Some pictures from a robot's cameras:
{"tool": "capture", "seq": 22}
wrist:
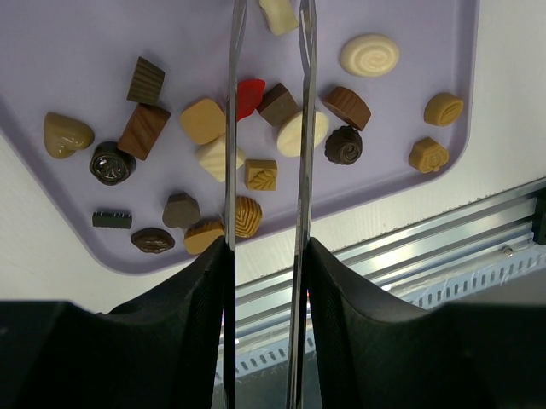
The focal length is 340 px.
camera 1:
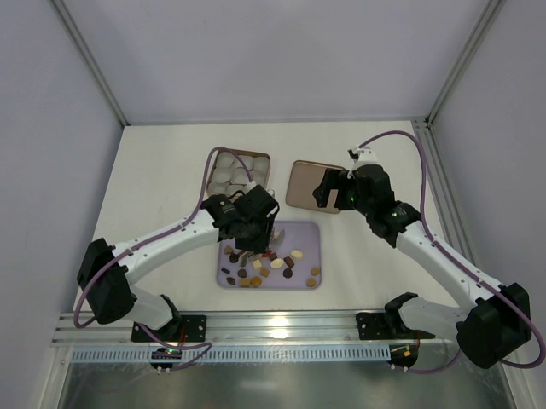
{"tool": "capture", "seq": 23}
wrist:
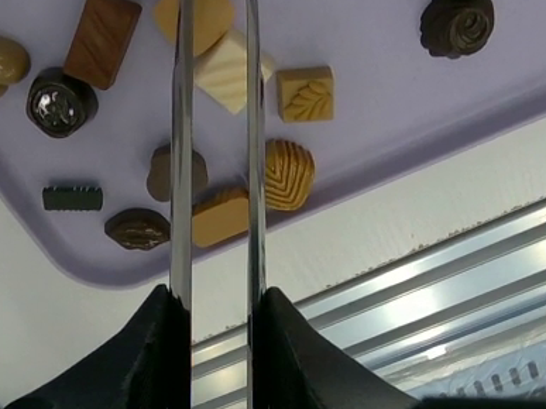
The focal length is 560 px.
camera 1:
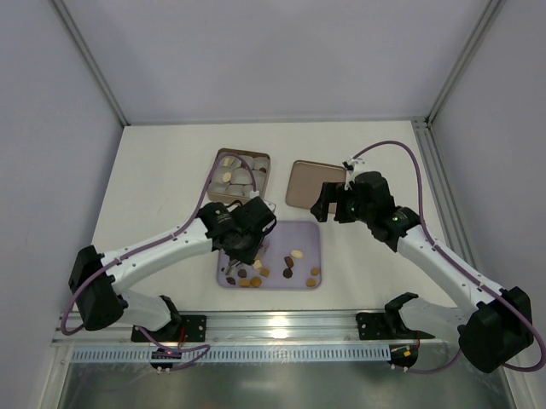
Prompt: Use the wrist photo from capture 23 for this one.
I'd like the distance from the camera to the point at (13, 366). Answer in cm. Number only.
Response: 30.5

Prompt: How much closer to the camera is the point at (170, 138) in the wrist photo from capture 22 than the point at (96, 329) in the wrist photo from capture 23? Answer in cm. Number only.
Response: 6.8

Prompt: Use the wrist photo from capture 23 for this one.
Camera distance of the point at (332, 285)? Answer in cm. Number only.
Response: 29.8

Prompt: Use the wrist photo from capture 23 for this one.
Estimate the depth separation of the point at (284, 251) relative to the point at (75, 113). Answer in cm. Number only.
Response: 6.1

